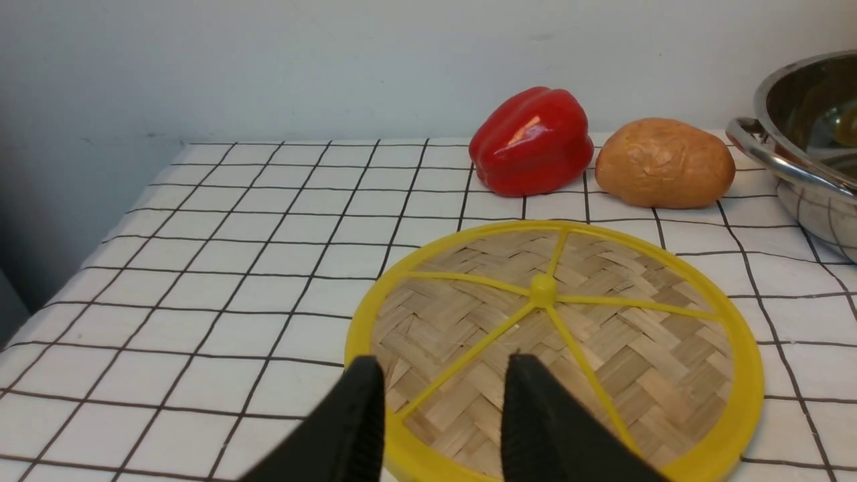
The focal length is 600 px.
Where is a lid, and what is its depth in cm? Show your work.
Location: (603, 334)
Endpoints: (344, 351), (759, 351)
Size in the image = 759 - 344 = 415 px
Physical size: about 22.2 cm
Distance from the camera = focal length * physical size / size in the image = 600 * 22.2 / 415 = 32.1 cm
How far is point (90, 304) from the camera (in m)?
0.400
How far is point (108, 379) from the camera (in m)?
0.346
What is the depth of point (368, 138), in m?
0.583
